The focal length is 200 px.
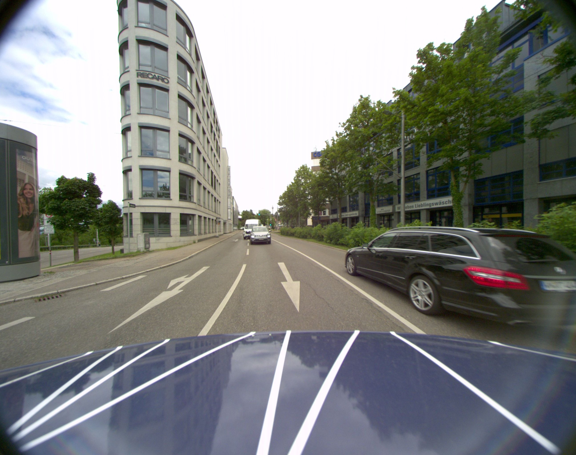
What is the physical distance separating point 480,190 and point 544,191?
12.5ft

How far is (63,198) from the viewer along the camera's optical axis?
44.3 ft

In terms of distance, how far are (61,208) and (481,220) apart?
3173 centimetres

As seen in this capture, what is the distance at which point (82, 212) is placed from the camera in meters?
13.8

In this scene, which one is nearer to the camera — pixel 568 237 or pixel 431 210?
pixel 568 237

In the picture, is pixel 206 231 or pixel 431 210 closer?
pixel 431 210

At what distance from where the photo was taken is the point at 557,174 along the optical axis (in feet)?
36.5

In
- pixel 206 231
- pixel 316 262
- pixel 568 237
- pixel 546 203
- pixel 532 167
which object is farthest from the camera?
pixel 206 231

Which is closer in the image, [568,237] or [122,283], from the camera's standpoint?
[568,237]

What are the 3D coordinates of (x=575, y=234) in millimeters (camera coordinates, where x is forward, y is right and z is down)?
(4029, 5700, 85)

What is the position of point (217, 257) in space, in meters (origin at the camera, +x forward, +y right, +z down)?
(11.16, -3.98, 1.55)

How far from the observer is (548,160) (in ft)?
37.4

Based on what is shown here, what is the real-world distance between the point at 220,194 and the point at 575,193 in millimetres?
39462

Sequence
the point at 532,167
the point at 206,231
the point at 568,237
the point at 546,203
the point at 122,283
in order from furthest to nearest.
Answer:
the point at 206,231
the point at 546,203
the point at 532,167
the point at 122,283
the point at 568,237

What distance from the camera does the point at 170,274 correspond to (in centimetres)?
759

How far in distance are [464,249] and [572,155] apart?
15.0 metres

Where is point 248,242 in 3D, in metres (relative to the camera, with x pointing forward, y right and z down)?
(20.84, -4.18, 1.36)

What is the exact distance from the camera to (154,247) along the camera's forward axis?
53.9 ft

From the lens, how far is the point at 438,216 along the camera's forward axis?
20.9m

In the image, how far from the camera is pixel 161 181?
21.3 metres

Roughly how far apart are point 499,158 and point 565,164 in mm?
3404

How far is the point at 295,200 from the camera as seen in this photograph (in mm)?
51132

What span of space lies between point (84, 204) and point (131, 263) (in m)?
8.56
